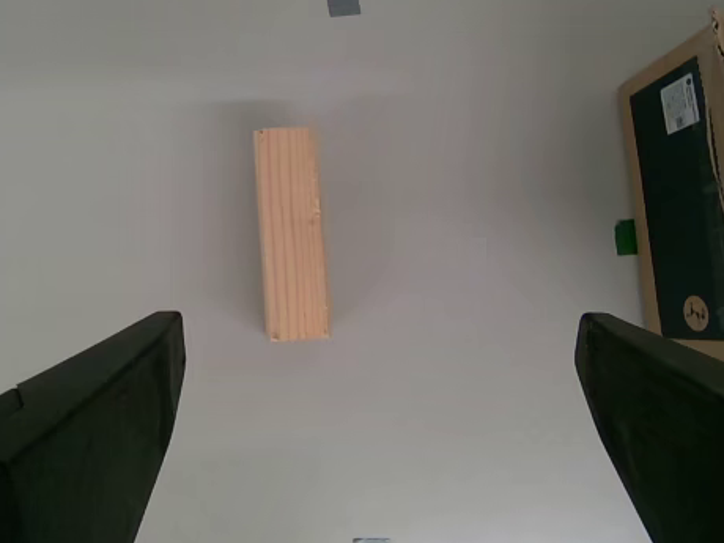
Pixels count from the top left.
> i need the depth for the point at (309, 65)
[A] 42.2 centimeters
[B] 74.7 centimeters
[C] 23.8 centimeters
A
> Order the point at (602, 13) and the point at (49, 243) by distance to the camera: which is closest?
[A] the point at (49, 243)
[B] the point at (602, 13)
A
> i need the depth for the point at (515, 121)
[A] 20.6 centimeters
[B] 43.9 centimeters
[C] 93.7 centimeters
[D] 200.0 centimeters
B
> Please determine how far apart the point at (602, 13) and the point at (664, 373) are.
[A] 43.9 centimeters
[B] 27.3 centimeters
A
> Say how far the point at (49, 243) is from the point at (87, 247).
2.5 centimeters
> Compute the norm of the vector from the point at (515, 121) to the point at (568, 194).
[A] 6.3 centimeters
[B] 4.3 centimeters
A
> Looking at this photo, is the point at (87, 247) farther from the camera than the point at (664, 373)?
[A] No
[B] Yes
B
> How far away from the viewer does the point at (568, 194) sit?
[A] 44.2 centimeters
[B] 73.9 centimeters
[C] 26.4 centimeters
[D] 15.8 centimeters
A
